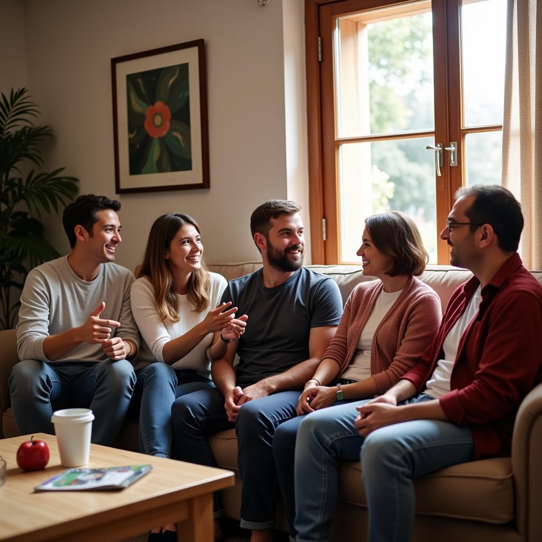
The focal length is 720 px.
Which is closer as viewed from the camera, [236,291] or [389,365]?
[389,365]

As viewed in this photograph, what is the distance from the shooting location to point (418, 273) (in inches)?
96.0

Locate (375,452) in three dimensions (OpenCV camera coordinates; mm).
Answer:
(272, 472, 1876)

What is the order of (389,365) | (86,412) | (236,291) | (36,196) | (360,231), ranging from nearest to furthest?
(86,412) → (389,365) → (236,291) → (360,231) → (36,196)

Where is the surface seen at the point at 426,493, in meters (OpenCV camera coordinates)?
(0.42, 0.59, 1.92)

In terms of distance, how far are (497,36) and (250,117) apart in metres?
1.23

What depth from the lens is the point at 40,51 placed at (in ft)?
15.1

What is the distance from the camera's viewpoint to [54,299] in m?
3.02

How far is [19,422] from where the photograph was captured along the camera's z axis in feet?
9.11

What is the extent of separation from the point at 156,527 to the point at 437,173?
6.80 feet

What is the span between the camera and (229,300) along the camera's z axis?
2891mm

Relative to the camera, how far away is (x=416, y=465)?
1.88 meters

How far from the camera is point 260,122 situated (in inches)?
140

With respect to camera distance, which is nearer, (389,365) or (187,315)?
(389,365)

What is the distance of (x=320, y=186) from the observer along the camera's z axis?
11.7 feet

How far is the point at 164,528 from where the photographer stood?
7.61 ft

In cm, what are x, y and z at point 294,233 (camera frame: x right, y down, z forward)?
(9, -14, 275)

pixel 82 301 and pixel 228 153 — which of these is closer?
pixel 82 301

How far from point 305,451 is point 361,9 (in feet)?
7.13

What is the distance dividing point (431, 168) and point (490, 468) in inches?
65.8

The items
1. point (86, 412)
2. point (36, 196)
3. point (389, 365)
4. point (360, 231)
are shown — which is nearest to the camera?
point (86, 412)

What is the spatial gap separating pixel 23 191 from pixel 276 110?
1.99 m

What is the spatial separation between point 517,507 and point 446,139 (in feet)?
5.77
